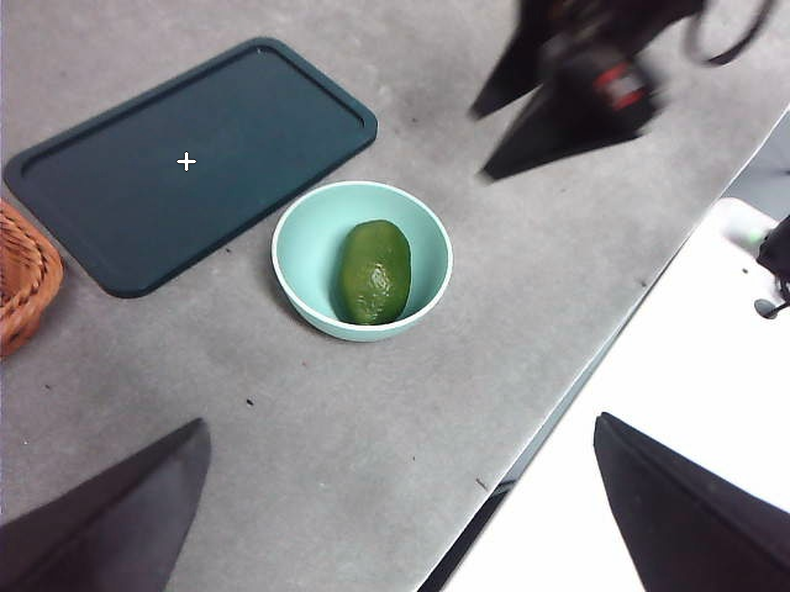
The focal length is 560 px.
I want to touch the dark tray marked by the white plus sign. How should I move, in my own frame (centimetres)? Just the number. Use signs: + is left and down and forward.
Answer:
(17.8, -1.3, 36.4)
